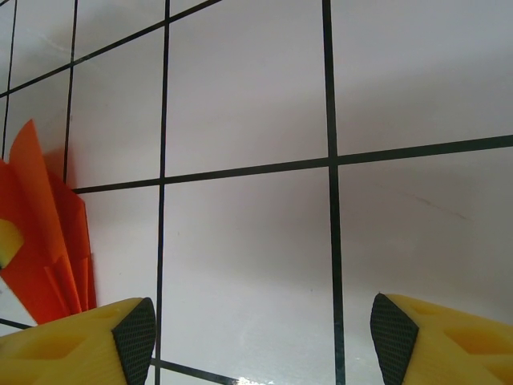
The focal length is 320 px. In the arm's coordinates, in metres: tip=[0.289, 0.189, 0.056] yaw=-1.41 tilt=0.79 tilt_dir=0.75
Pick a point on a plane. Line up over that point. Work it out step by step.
Plane: pixel (40, 233)
Going straight down, the gripper lands at: (317, 292)
Error right in the picture: about -0.195 m
Error up in the picture: about 0.032 m
Picture right, in the arm's axes = (cos(yaw), sin(yaw)) = (cos(-1.41), sin(-1.41)) = (0.160, -0.987)
Picture up, in the arm's axes = (-sin(yaw), cos(yaw)) = (0.987, 0.160)
Move = error right * picture right + error up * picture up = -0.195 * (0.160, -0.987) + 0.032 * (0.987, 0.160) = (0.000, 0.198) m
New position = tip + move = (0.289, 0.189) + (0.000, 0.198) = (0.289, 0.387) m
Length of the move = sqrt(0.000^2 + 0.198^2) = 0.198 m
Lined up already (within 0.02 m)? 0.198 >= 0.02, so no
